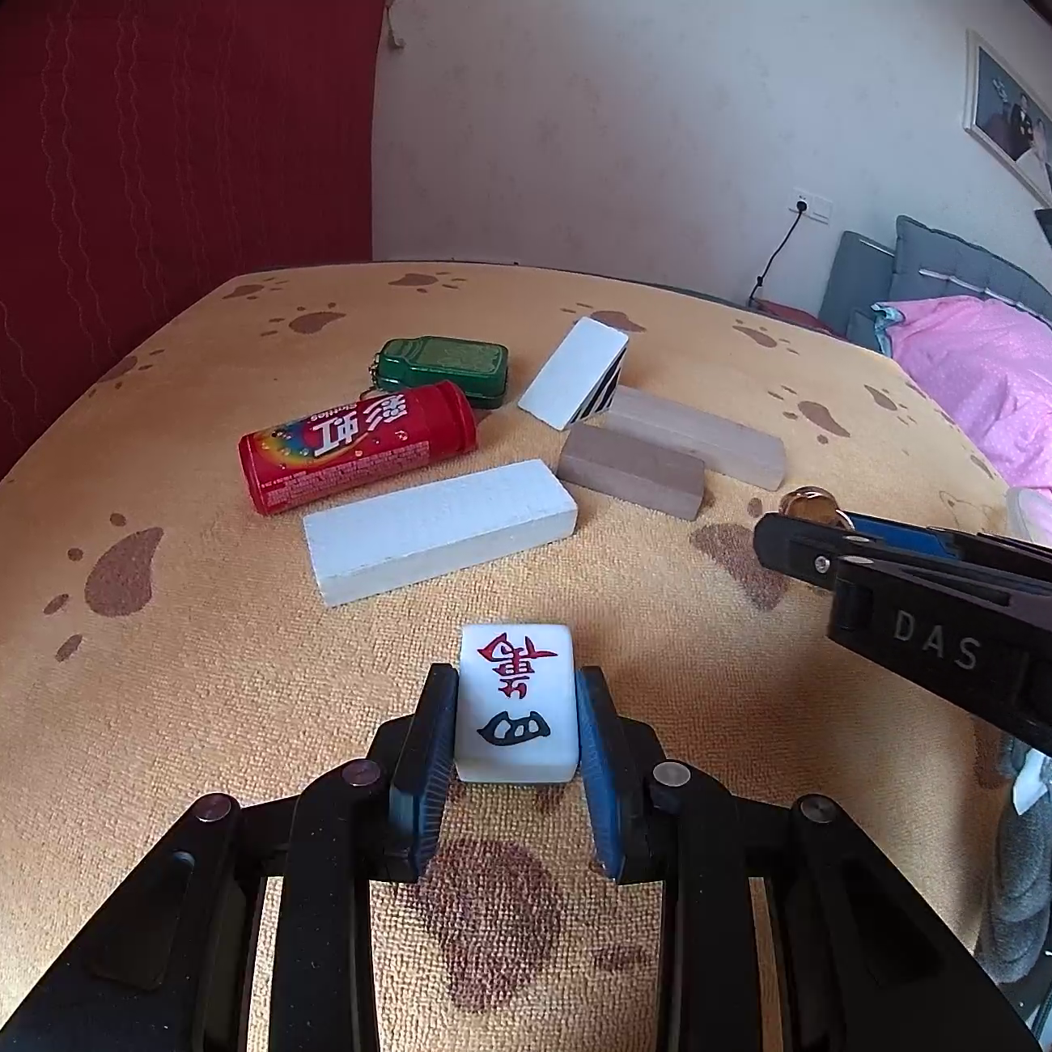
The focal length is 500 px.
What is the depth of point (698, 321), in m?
0.37
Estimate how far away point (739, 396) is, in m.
0.28
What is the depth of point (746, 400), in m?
0.28
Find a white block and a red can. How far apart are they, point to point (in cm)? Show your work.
White block: pixel (396, 538), depth ≈ 15.2 cm
Red can: pixel (370, 439), depth ≈ 17.3 cm
Gap across the image ≈ 4.0 cm
Depth gap = 17.3 - 15.2 = 2.1 cm
Straight-line distance = √(gap across the image² + depth gap²) = √(4.0² + 2.1²) = 4.5 cm
